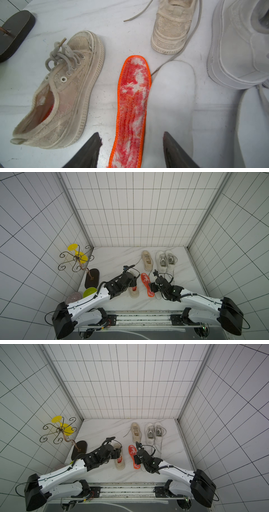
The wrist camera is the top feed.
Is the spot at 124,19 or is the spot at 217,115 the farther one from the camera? spot at 124,19
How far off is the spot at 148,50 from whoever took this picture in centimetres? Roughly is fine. 24
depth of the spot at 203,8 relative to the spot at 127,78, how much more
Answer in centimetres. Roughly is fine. 5
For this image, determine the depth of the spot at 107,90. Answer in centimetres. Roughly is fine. 22
